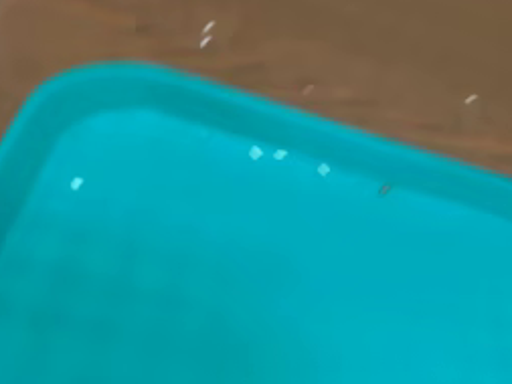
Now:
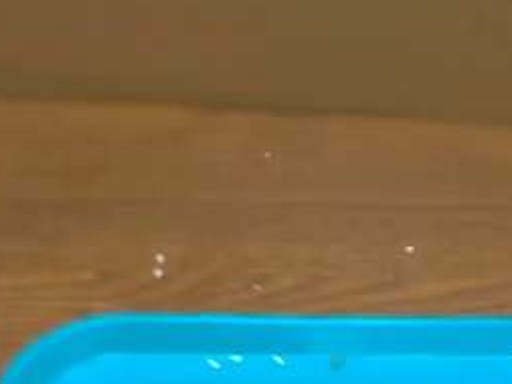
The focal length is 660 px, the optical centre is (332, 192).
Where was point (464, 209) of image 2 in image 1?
out of view
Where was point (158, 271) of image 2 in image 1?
[205, 41]
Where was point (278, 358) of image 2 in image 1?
[323, 168]
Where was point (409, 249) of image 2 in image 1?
[470, 101]
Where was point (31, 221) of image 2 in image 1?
out of view
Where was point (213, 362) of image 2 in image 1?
[253, 152]
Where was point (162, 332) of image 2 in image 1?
[206, 104]
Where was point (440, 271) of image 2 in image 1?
[497, 131]
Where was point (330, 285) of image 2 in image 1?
[384, 111]
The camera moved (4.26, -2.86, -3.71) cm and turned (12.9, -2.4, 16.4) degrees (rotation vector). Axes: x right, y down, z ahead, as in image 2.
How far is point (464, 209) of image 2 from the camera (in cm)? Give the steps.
Match in image 1: out of view, so can't triangulate
Estimated depth ≈ 49.4 cm
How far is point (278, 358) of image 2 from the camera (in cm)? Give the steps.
Match in image 1: (323, 168)
Lens distortion: small
Without the rotation = (323, 168) rotated by (-12.9, 2.4, -16.4) degrees = (365, 316)
Disparity in x = 365 − 278 = 87 px
Pixels from centre = 365 − 332 = 33 px
Depth = (focal length × move right − pixels from centre × move ahead) ÷ disparity = (660 × 4.26 − 33 × (-3.71)) ÷ 87 = (2811.6 − (-122.43)) ÷ 87 = 2934.03 ÷ 87 = 33.7 cm
